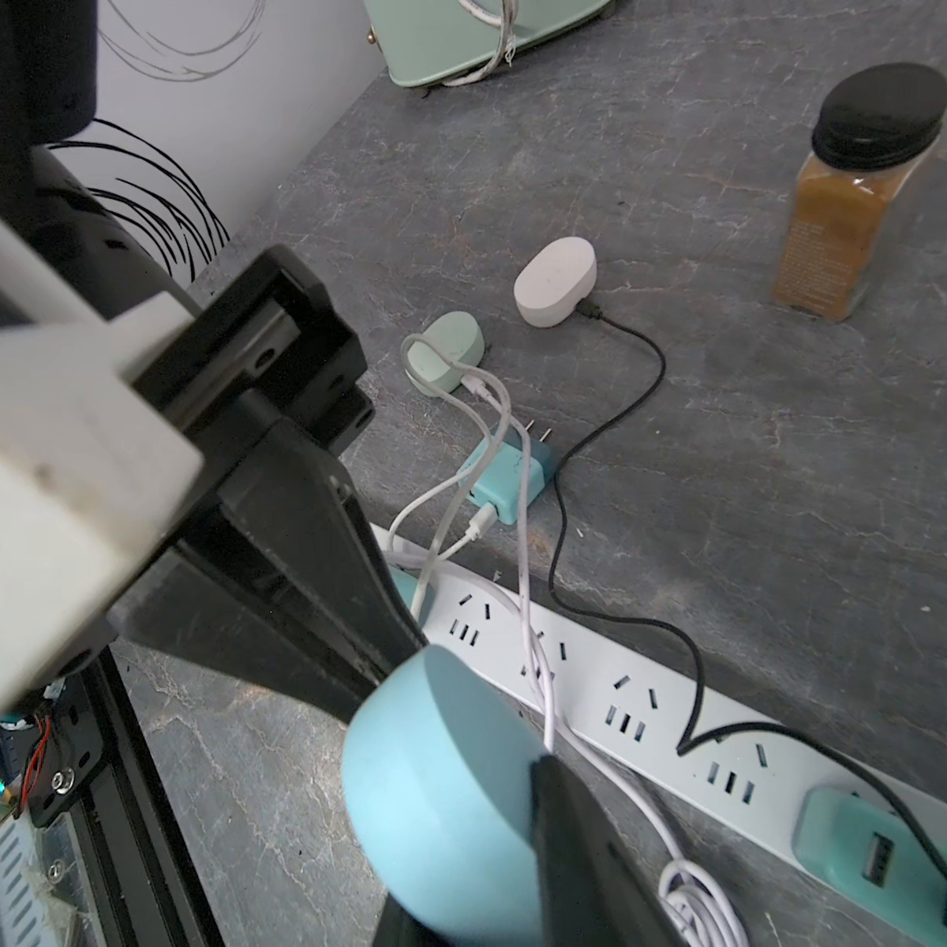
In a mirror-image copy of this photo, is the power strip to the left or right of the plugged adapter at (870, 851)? right
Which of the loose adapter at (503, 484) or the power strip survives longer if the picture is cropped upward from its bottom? the loose adapter
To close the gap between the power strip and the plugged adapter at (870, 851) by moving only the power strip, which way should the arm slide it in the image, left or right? right
